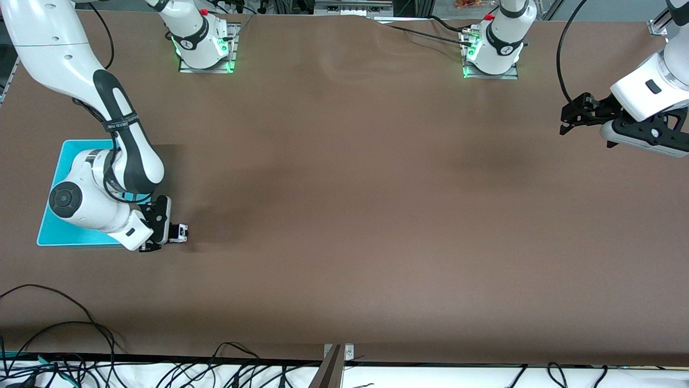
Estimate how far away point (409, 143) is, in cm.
116.0
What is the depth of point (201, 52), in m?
1.20
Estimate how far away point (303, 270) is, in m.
1.03
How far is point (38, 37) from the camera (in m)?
0.61
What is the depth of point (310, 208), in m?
1.09
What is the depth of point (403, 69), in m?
1.25
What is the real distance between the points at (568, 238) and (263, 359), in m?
0.96
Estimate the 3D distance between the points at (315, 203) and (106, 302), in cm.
65.9
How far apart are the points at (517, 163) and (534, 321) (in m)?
0.48
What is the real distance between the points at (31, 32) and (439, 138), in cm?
102.5
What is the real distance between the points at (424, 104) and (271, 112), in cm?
52.5
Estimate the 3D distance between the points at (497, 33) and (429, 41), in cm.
25.0
